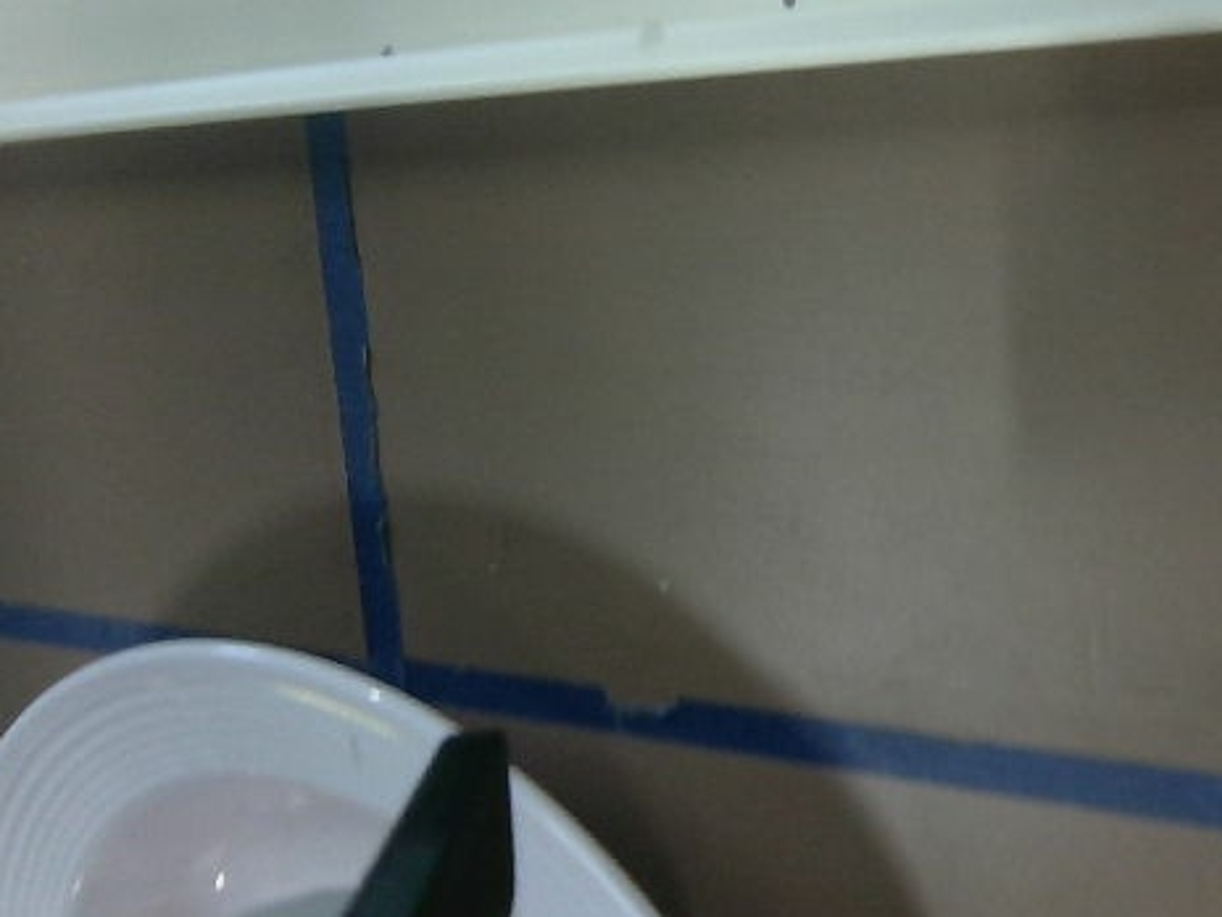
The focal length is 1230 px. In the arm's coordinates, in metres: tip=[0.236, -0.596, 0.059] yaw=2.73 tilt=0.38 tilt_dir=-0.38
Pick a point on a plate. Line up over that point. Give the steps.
Plate: pixel (196, 791)
Going straight down, the gripper lands at: (978, 597)
Gap right in the picture: about -0.163 m
Gap up in the picture: about -0.052 m
Picture right, in the arm's axes = (cos(yaw), sin(yaw)) = (cos(2.73), sin(2.73)) = (-0.916, 0.400)
Picture up, in the arm's axes = (-sin(yaw), cos(yaw)) = (-0.400, -0.916)
Move = gap right * picture right + gap up * picture up = -0.163 * (-0.916, 0.400) + (-0.052) * (-0.400, -0.916) = (0.170, -0.018) m
Goal = tip + move = (0.236, -0.596) + (0.170, -0.018) = (0.406, -0.614) m
Distance to move = sqrt(0.170^2 + (-0.018)^2) = 0.171 m
Lined up before the move (within 0.02 m)? 0.171 >= 0.02, so no
